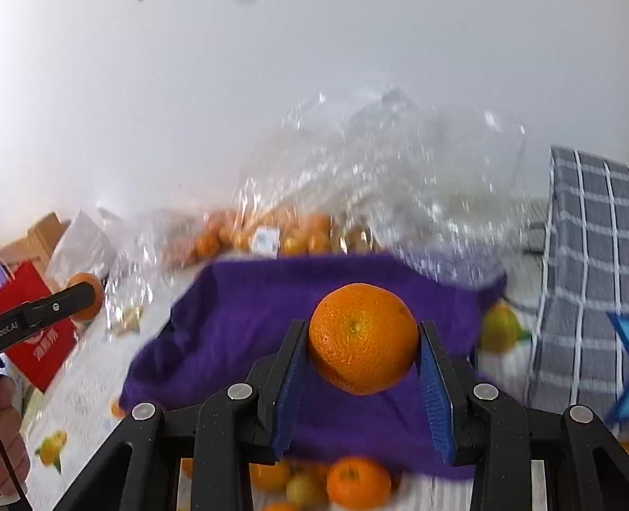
From the surface at column 371, row 55 to the surface at column 473, row 324 it is 37.0 centimetres.
Between the surface at column 134, row 226 and the surface at column 520, row 206, the one closer to the camera is the surface at column 520, row 206.
Of the two, the surface at column 307, row 450 and the surface at column 250, row 216, the farther is the surface at column 250, row 216.
Seen from the camera, the surface at column 463, row 55 lies at a depth of 34.8 centimetres.
Between the surface at column 371, row 55 and the surface at column 473, row 324, the one closer to the camera is the surface at column 473, row 324.
